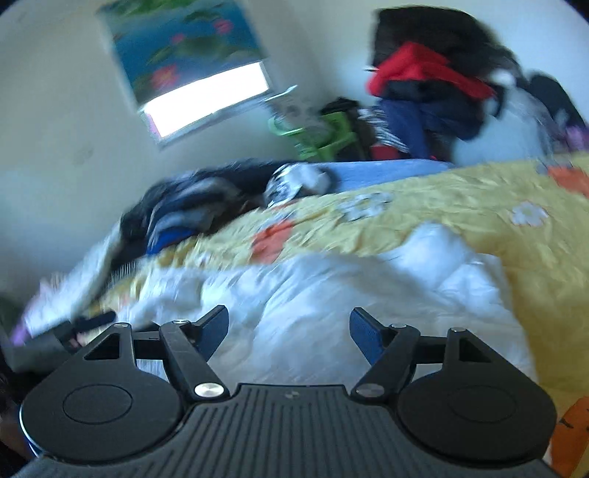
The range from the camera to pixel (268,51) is 2.00 m.
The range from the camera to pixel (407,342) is 0.08 m.
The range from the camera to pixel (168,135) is 1.81 m.
